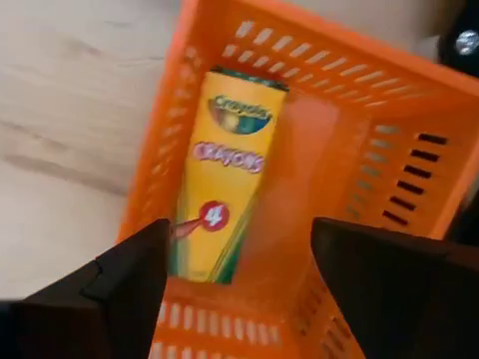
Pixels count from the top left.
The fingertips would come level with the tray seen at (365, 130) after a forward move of 6.1 cm.
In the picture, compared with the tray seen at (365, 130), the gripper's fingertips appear lower.
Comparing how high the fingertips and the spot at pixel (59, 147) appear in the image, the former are lower.
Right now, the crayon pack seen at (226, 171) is 3.6 cm from the gripper tips.
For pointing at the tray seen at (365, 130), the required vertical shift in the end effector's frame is up.
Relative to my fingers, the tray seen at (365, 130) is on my right.
